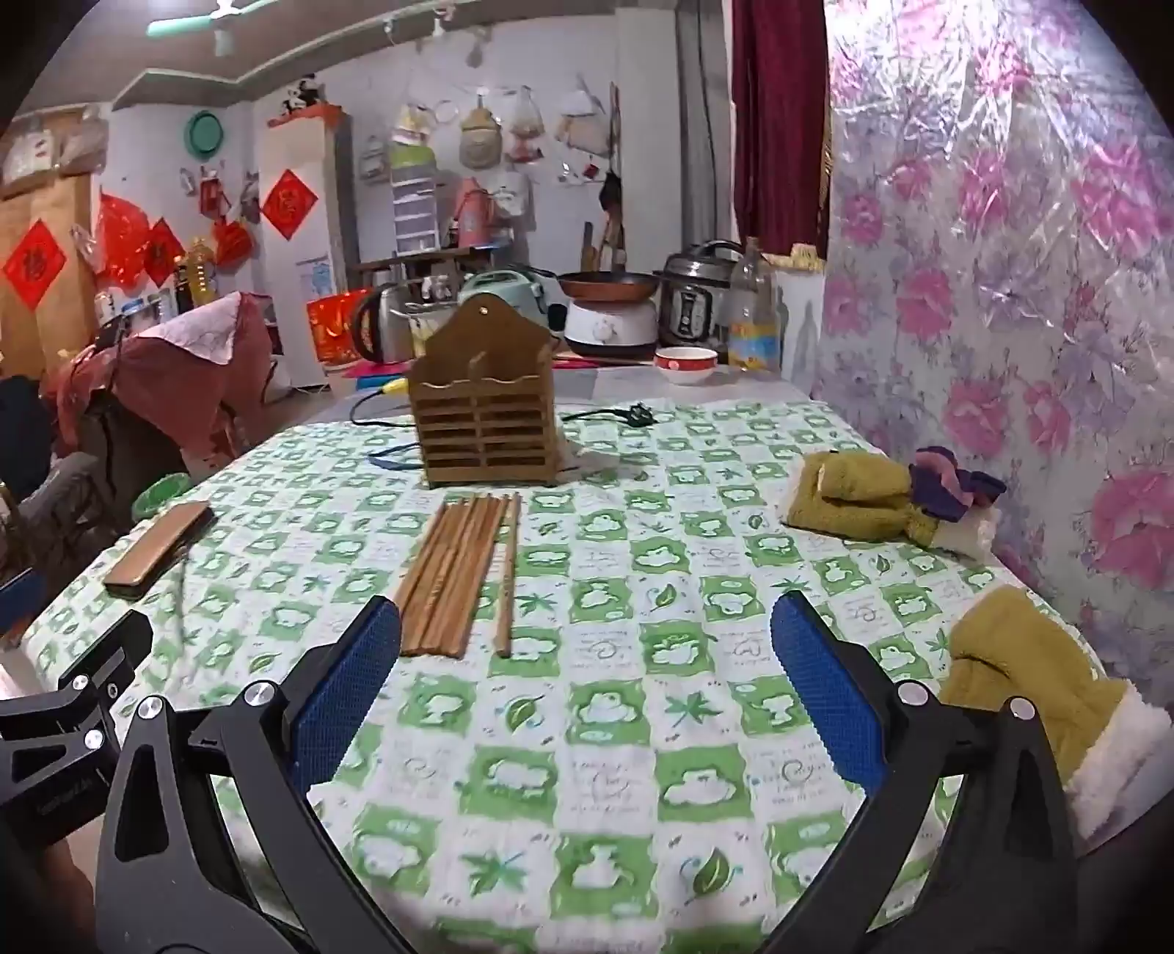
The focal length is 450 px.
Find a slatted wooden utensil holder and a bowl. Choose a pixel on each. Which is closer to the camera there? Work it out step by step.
Slatted wooden utensil holder: pixel (483, 385), depth ~ 42.7 cm
Bowl: pixel (687, 365), depth ~ 81.3 cm
Comparison: 42.7 < 81.3
Closer: slatted wooden utensil holder
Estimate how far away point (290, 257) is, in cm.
201.6
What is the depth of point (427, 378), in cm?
44.1
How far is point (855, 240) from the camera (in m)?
0.57
